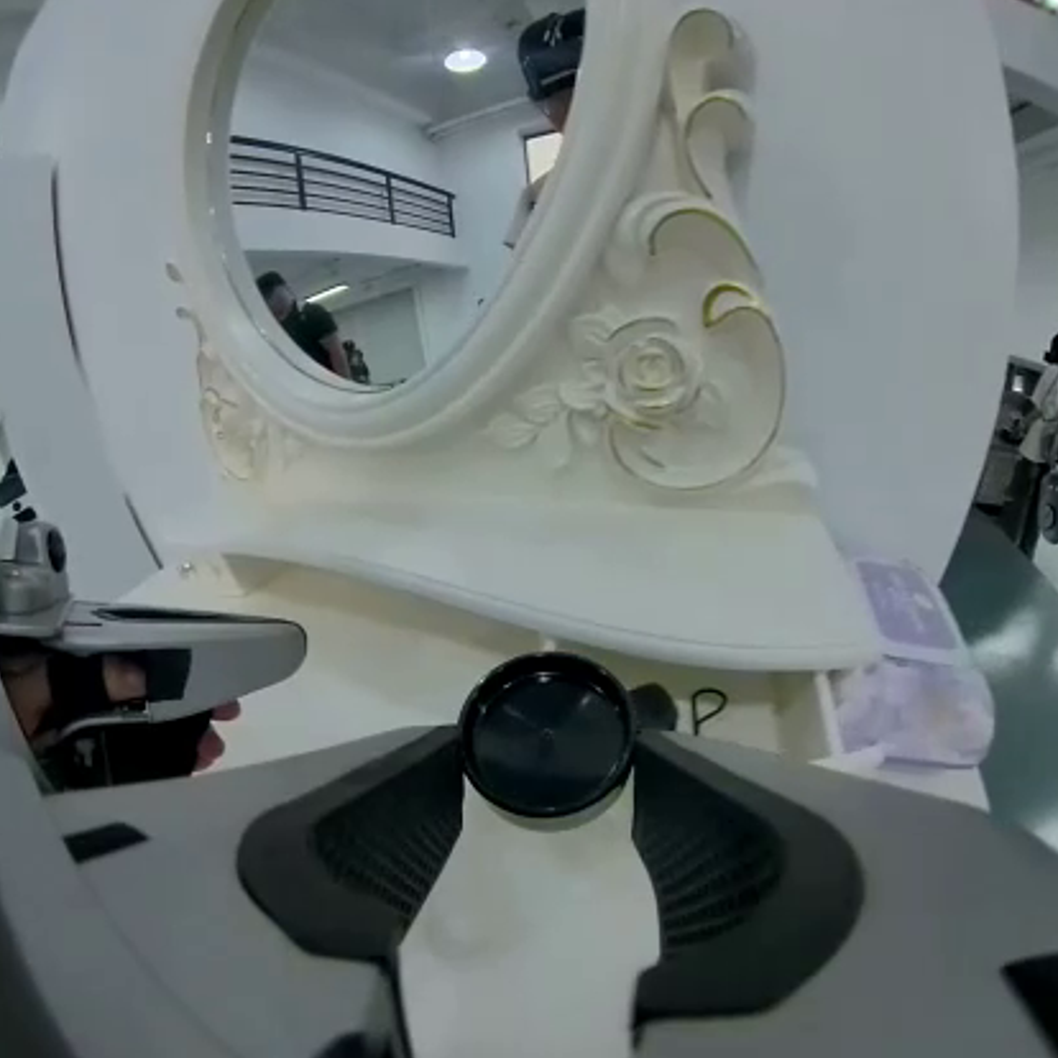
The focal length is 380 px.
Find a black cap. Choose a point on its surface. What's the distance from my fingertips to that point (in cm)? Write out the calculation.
Where the fingertips would meet: pixel (527, 724), depth: about 10.7 cm
Black cap: pixel (545, 739), depth: about 8.8 cm
Ahead = object depth - fingertip depth = 8.8 - 10.7 = -1.9 cm
Right of the fingertips: about 0.6 cm
Down from the fingertips: about -0.5 cm
Distance = sqrt(ahead^2 + right^2 + down^2) = sqrt((-1.9)^2 + 0.6^2 + (-0.5)^2) = 2.1 cm
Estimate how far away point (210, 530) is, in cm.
35.1
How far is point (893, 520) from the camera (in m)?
0.24
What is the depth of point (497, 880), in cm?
15.3
